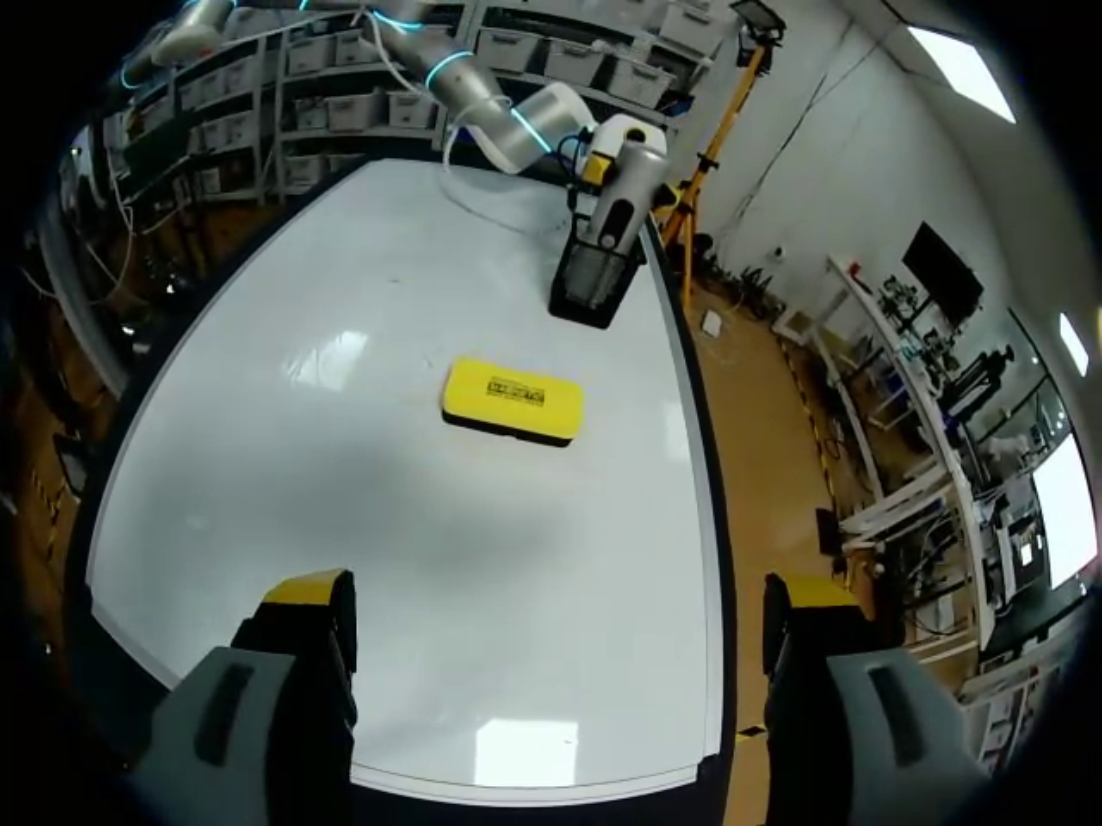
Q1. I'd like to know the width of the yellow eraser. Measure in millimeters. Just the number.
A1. 52

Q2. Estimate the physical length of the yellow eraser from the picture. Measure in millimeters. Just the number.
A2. 109

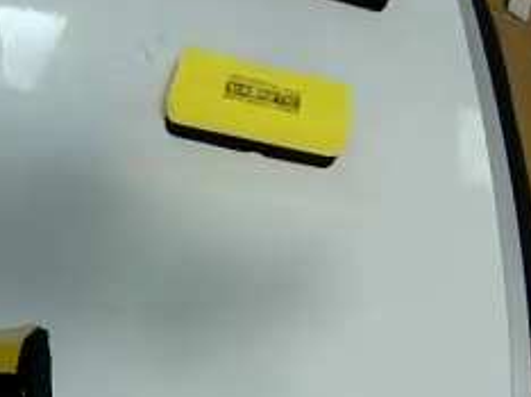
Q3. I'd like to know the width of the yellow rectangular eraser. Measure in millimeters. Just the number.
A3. 51

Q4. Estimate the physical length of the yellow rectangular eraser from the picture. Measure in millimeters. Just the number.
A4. 109

